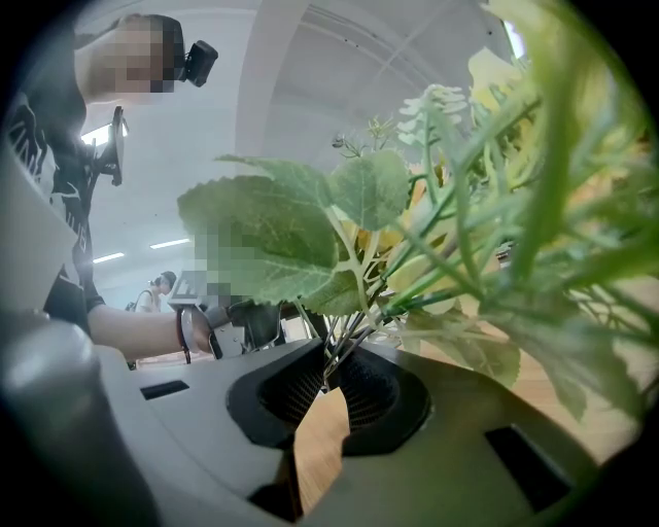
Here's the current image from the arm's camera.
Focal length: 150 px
Operator: what is distance of pixel [264, 152] to the camera
Report lengths in metres.
Robot: 1.23 m
